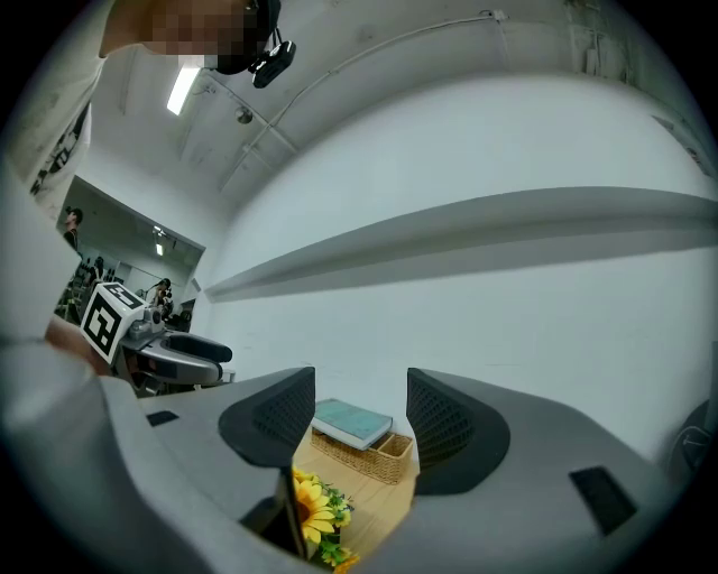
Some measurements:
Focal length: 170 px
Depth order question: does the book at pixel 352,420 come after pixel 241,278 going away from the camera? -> no
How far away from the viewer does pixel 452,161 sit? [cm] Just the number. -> 49.0
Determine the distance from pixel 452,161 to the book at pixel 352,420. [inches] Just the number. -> 36.0
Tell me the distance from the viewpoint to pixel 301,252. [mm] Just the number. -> 807
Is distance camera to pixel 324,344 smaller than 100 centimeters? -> yes
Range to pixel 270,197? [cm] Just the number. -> 143.9
